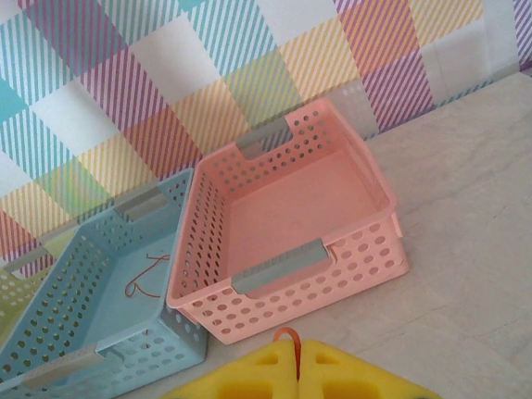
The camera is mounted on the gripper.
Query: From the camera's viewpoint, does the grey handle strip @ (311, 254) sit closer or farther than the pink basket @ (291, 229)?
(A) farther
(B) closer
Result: B
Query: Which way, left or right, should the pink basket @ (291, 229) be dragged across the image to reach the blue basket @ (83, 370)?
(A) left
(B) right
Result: A
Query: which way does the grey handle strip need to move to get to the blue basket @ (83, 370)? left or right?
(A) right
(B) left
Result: B
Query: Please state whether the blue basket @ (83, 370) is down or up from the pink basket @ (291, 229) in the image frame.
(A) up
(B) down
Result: B
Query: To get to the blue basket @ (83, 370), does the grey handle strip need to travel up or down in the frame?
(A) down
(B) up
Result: A
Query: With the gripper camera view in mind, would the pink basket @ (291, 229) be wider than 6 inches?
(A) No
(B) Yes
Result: B
